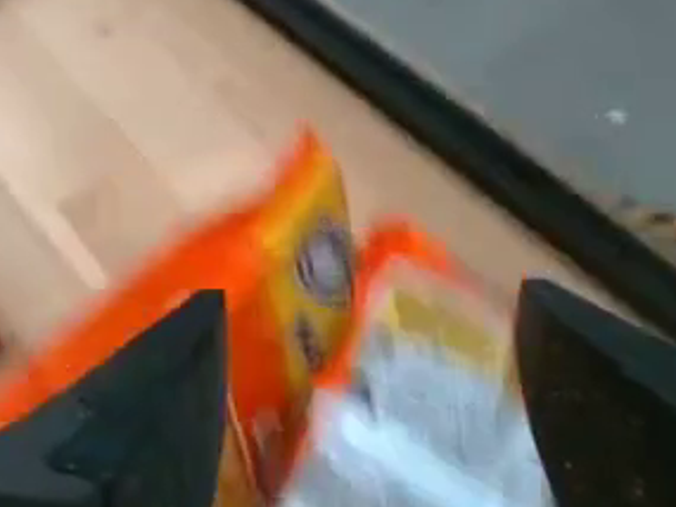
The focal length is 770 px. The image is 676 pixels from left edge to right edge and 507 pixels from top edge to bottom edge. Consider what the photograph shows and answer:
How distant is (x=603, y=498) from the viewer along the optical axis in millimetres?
84

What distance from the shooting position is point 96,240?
13.75 inches

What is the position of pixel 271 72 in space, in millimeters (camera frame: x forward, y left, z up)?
(402, 36, 97)

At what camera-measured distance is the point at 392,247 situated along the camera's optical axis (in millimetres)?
198

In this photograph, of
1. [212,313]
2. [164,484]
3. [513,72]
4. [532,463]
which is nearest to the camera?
[164,484]

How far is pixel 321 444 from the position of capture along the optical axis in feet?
0.57

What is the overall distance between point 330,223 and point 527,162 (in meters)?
0.15

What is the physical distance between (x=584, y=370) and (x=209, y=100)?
33.4cm

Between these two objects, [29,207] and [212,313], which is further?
[29,207]

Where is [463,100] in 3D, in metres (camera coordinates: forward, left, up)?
(0.357, -0.058, 0.072)

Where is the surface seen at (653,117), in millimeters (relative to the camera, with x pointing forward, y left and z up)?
(1379, -560, 245)

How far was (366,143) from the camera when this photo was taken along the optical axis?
0.37 meters

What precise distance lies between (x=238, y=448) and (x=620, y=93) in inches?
54.55

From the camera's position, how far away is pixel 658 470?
7.3cm

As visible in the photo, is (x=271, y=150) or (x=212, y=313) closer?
(x=212, y=313)

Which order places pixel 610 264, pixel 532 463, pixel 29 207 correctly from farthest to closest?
pixel 29 207, pixel 610 264, pixel 532 463

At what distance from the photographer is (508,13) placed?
156.5 centimetres

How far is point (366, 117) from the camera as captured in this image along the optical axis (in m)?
0.38

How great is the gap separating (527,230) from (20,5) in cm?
32.9

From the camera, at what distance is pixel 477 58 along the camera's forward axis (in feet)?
4.92

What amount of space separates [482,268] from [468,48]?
1275 millimetres

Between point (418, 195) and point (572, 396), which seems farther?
point (418, 195)

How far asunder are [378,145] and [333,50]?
60mm
